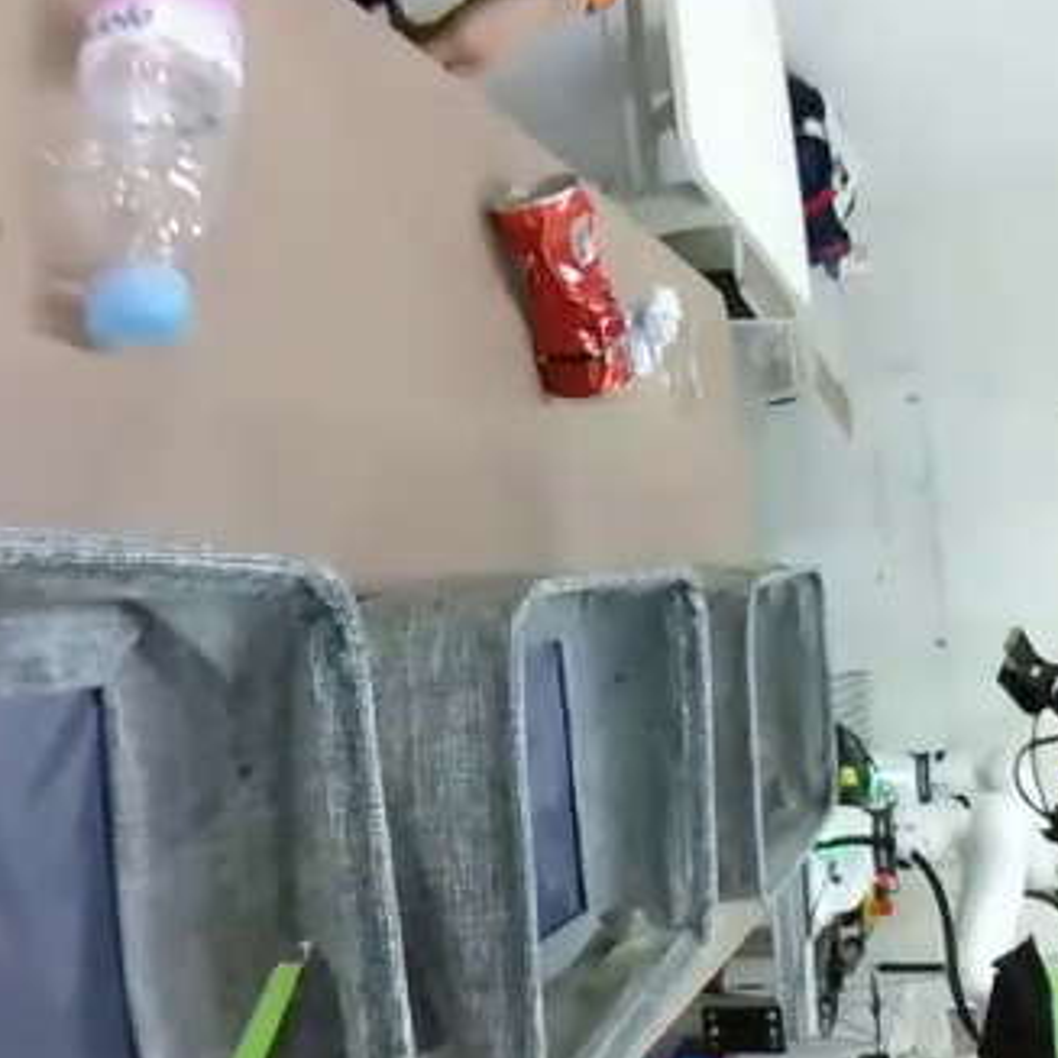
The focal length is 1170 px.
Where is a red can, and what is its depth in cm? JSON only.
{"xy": [548, 228], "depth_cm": 59.7}
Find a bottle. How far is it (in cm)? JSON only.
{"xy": [160, 56], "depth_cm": 30.1}
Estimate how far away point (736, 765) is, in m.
0.746
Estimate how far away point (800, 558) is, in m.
3.731
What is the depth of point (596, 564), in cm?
73.0
